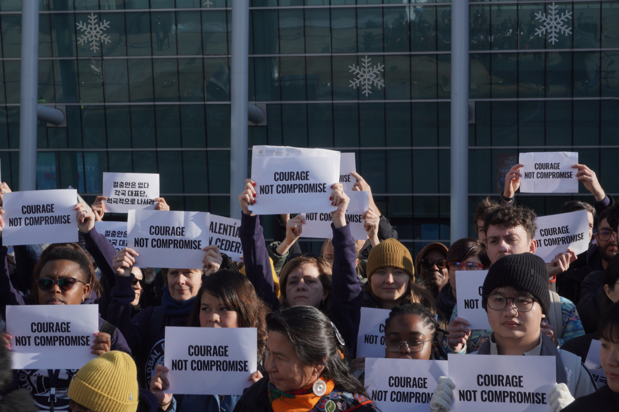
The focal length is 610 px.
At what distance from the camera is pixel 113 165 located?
17.8 metres

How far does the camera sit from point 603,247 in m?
4.55

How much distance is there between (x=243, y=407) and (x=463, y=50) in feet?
43.5

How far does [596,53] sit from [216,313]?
52.2ft

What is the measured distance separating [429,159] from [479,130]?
5.16ft

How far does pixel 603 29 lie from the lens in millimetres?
16141

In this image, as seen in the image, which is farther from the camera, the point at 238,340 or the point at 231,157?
the point at 231,157

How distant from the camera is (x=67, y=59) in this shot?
687 inches

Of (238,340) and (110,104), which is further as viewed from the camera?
(110,104)

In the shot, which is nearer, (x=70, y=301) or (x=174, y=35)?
(x=70, y=301)

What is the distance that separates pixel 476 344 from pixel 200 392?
1.59 m

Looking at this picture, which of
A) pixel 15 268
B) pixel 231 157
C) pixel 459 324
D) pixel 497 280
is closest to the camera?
pixel 497 280

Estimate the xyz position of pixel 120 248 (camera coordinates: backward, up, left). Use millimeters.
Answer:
(-5742, -398, 1791)

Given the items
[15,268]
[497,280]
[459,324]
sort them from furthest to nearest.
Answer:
[15,268] > [459,324] > [497,280]

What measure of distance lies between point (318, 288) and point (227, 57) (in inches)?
547

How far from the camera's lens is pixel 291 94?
1714 centimetres

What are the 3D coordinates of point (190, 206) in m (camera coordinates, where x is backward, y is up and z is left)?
(-17.53, 0.00, 3.44)

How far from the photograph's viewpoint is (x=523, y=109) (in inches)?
651

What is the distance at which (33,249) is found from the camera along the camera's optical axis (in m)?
4.94

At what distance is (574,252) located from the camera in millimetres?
4566

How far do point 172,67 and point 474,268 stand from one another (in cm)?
1449

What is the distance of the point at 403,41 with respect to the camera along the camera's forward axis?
16.7 metres

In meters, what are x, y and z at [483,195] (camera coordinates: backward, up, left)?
(-16.81, 0.28, -4.82)
